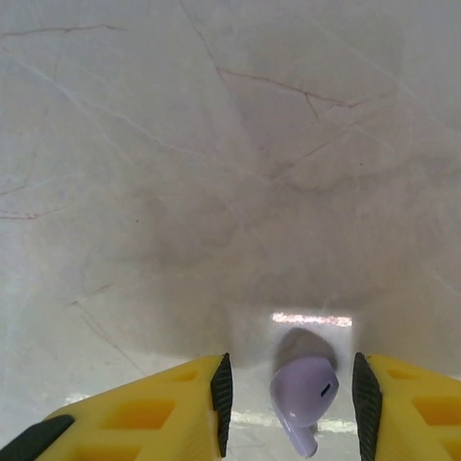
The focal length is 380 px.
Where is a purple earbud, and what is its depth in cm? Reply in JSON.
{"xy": [303, 388], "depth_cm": 8.9}
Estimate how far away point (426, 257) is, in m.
0.083
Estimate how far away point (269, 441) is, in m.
0.108
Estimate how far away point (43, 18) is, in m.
0.071
